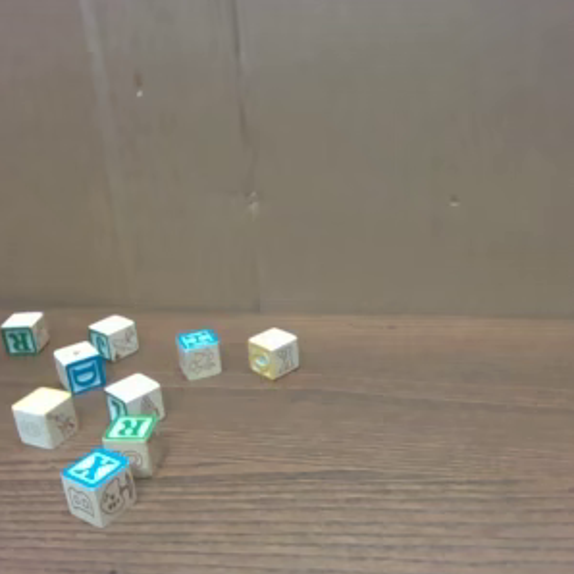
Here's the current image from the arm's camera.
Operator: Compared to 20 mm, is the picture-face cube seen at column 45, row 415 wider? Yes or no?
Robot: Yes.
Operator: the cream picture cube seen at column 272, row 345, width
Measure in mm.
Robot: Around 40 mm.
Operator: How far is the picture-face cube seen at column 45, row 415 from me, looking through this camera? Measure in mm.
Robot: Around 433 mm.
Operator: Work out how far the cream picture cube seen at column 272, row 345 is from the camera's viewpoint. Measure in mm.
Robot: Around 515 mm.
